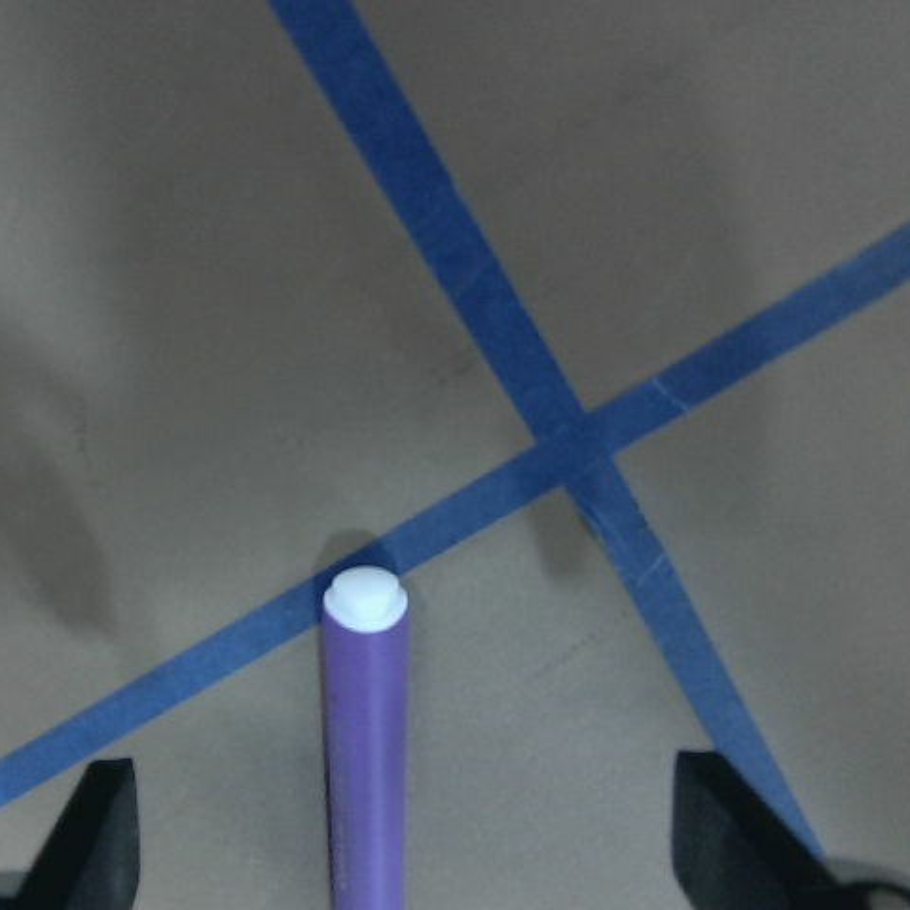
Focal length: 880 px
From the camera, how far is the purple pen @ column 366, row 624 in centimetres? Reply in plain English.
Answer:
15.6 centimeters or so.
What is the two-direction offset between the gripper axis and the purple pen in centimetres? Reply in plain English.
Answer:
It needs 0.6 centimeters to the left and 2.8 centimeters up.
